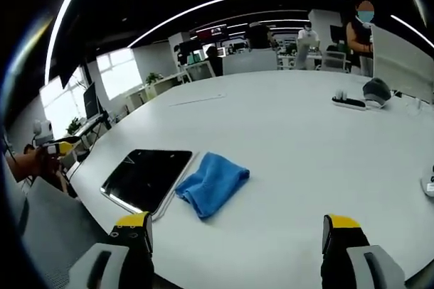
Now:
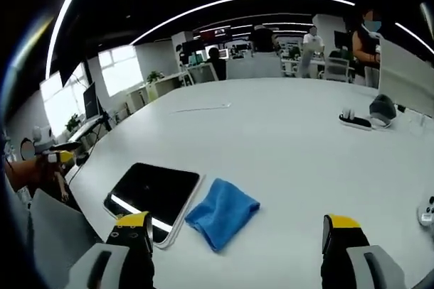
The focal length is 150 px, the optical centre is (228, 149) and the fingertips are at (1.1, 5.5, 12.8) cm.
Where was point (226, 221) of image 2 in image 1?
[214, 187]
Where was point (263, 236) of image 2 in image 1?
[254, 203]
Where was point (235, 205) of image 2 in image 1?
[224, 173]
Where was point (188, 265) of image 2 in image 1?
[176, 236]
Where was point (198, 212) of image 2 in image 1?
[188, 183]
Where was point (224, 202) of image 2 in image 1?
[214, 171]
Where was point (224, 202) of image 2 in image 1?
[214, 170]
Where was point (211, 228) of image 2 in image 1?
[199, 195]
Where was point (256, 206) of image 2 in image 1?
[246, 173]
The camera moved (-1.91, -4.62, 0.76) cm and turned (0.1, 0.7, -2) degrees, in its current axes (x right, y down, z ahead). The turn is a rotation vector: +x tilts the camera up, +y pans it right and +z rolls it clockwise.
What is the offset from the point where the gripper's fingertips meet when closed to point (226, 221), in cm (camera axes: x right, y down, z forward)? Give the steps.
Match in image 1: (214, 187)
Lens distortion: too large to triangulate
Depth: about 18.8 cm
Right of the camera: about -0.2 cm
Down from the camera: about 9.8 cm
From the fingertips = (right, down, depth) - fingertips = (-0.2, 9.8, 18.8) - (1.1, 5.5, 12.8) = (-1.3, 4.3, 6.0) cm
Would closing now pinch that exact spot? no
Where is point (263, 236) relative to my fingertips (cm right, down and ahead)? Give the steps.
Match in image 1: (254, 203)
Lens distortion: too large to triangulate
Depth: about 17.6 cm
Right of the camera: about 4.8 cm
Down from the camera: about 11.8 cm
From the fingertips = (right, down, depth) - fingertips = (4.8, 11.8, 17.6) - (1.1, 5.5, 12.8) = (3.7, 6.3, 4.8) cm
Would closing now pinch that exact spot? no
